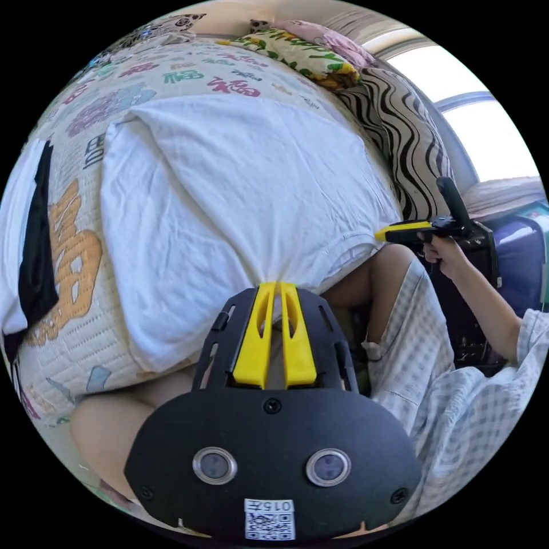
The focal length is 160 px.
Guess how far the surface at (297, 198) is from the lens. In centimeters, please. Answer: 19.1 centimeters.
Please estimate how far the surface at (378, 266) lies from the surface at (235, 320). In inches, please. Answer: 13.2 inches.
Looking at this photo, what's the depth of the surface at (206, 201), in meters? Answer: 0.134 meters.
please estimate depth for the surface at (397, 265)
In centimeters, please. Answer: 27.7 centimeters.
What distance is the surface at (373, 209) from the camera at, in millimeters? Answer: 293 millimeters.
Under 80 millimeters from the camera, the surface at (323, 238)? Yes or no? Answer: No.
